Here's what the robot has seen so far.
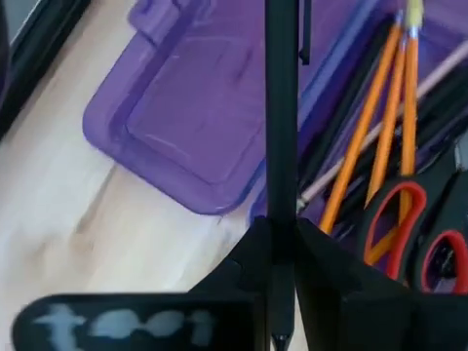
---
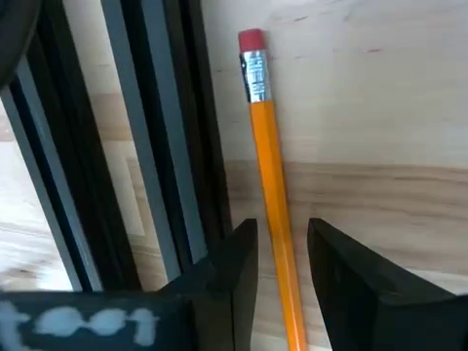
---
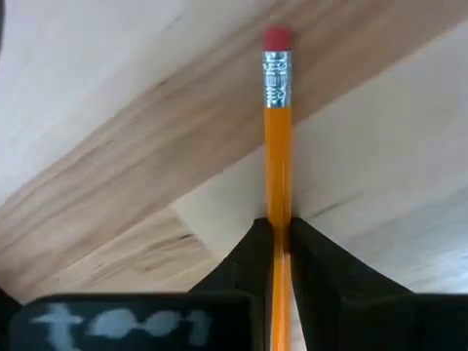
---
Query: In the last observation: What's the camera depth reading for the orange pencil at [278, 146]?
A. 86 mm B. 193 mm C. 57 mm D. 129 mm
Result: A.
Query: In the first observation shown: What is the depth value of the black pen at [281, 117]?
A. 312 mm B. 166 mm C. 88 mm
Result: C.
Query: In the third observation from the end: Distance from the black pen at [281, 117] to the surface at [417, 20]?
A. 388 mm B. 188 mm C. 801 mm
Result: B.
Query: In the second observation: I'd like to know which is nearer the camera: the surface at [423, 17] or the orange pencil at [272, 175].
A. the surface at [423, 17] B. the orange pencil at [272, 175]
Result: A.
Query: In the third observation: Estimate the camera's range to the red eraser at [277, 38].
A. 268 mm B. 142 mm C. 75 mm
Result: C.
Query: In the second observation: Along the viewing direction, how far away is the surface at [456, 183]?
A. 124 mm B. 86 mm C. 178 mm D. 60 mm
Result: B.
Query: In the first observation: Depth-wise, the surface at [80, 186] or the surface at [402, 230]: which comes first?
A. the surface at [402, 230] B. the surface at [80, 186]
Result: A.
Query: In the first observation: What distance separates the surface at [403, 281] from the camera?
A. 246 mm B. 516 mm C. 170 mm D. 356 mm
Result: C.
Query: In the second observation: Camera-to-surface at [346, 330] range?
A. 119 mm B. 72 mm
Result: B.
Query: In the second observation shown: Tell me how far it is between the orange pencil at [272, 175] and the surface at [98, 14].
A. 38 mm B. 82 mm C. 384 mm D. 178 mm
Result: B.
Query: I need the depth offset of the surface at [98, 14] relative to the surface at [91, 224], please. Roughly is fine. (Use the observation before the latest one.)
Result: -22 mm
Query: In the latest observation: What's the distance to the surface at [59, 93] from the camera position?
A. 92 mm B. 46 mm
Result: A.
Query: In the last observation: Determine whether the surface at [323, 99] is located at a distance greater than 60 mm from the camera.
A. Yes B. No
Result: A.
